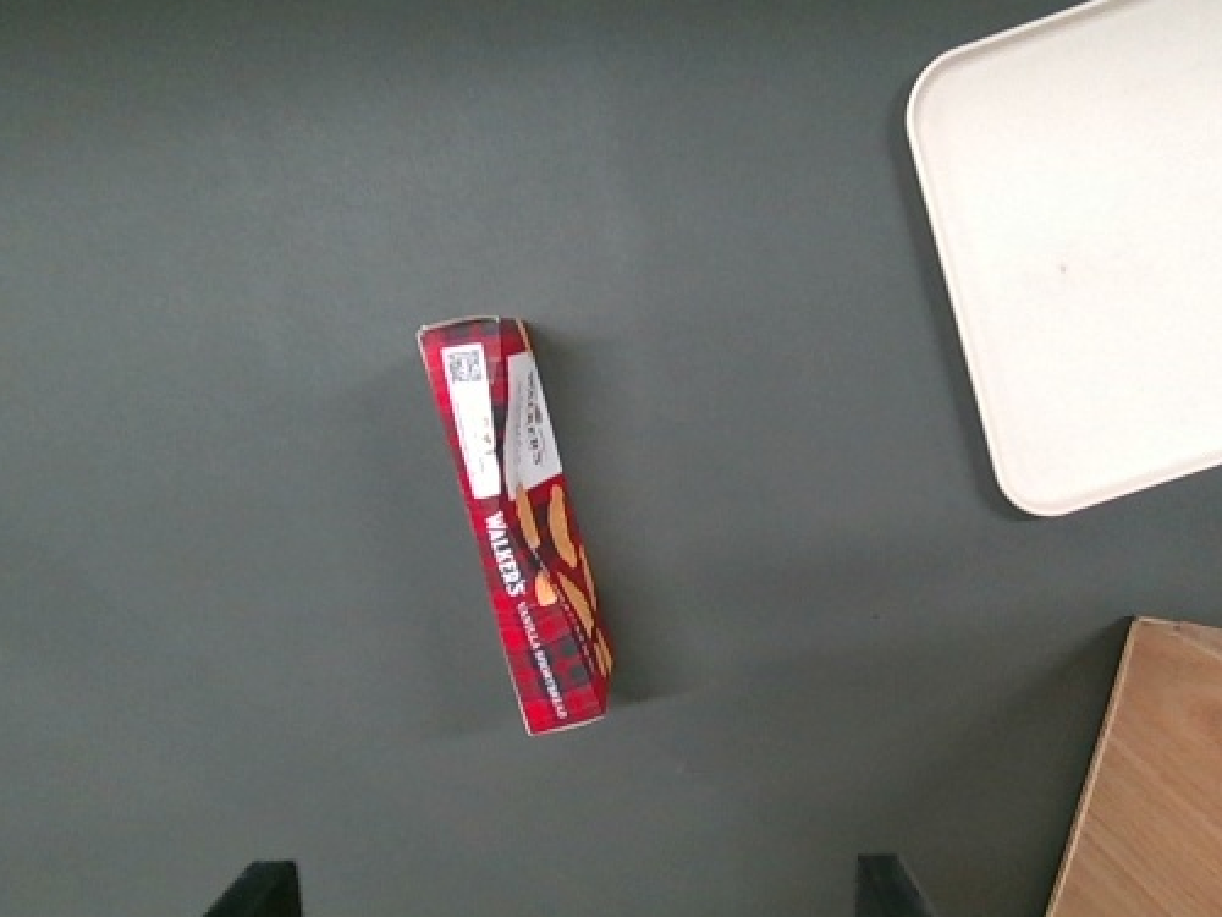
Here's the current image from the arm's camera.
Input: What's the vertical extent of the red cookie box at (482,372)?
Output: 10.9cm
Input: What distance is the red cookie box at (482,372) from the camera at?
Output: 45.2cm
